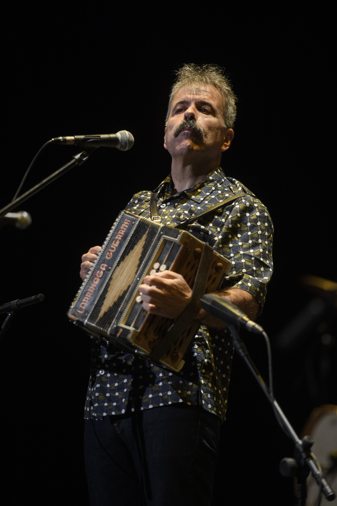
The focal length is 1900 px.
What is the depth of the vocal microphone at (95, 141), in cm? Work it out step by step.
Edge pixels: (51, 140), (134, 140)
Real span parallel to the image plane ≈ 21.4 cm
Span in the image = 134 - 51 = 83 px
Depth = focal length · real span / span in the image = 1900 · 21.4 / 83 = 489.9 cm
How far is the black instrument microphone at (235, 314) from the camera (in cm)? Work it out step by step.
Edge pixels: (201, 298), (264, 331)
Real span parallel to the image plane ≈ 17.3 cm
Span in the image = √((264 - 201)² + (331 - 298)²) = 71 px
Depth = focal length · real span / span in the image = 1900 · 17.3 / 71 = 463.0 cm
